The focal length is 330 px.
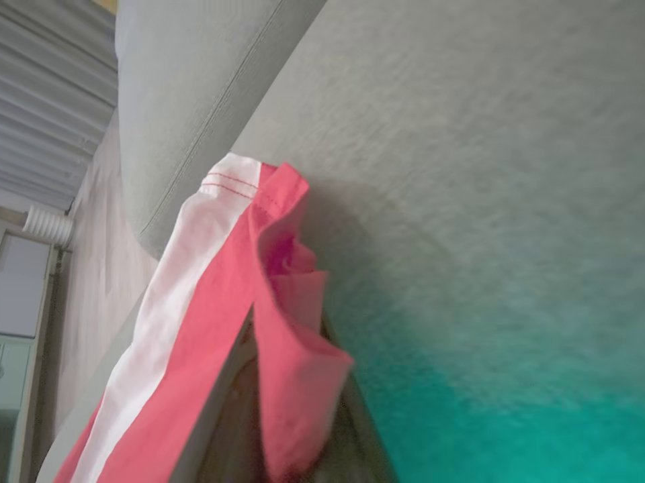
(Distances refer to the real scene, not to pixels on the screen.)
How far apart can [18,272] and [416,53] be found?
290.0 cm

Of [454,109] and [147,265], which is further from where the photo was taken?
[147,265]

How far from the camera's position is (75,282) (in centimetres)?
214.0

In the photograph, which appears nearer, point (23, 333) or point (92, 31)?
point (23, 333)

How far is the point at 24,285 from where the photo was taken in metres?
2.005

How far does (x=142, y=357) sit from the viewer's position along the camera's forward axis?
151 mm

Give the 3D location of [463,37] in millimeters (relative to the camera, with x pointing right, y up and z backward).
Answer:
(45, 66, -117)

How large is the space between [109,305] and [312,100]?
1.702 metres

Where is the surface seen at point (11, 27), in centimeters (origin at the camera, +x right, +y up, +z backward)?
(-243.8, 170.7, -235.3)

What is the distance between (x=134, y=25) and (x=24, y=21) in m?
2.693

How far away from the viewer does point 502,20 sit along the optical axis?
4.26 inches

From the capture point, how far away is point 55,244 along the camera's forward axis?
250.6 cm

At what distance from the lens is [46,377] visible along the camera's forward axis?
1.982 meters

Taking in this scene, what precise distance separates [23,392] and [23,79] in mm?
2608

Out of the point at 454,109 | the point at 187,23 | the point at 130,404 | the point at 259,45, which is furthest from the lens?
the point at 187,23

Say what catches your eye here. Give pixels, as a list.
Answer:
- red hem (289,362)

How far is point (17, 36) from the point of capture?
240.2cm

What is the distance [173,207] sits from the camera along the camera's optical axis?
0.419 metres
